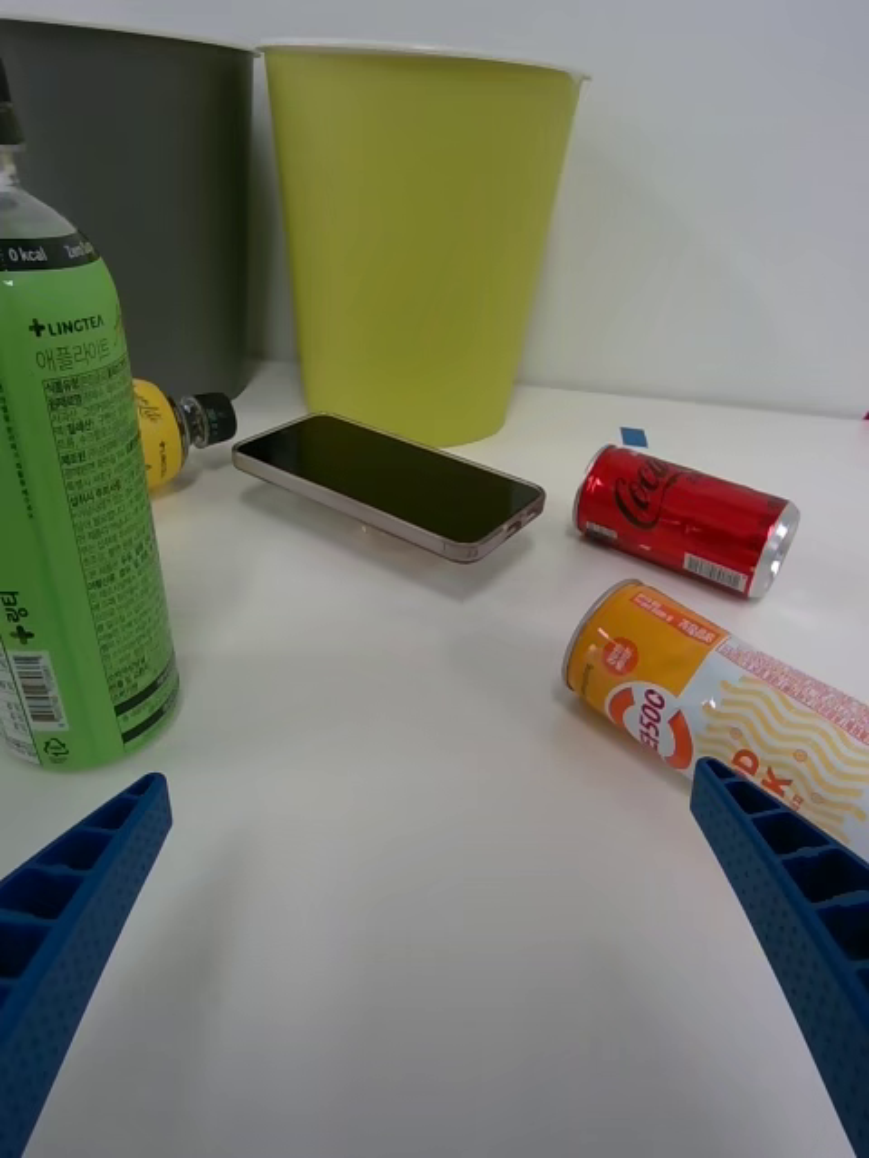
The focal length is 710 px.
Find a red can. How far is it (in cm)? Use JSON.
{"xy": [743, 540], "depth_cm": 34.4}
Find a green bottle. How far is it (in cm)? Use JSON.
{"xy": [85, 654], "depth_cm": 21.8}
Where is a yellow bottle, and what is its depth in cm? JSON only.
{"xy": [167, 431], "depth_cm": 39.3}
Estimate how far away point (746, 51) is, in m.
0.493
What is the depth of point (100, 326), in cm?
18.4
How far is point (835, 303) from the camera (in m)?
0.580
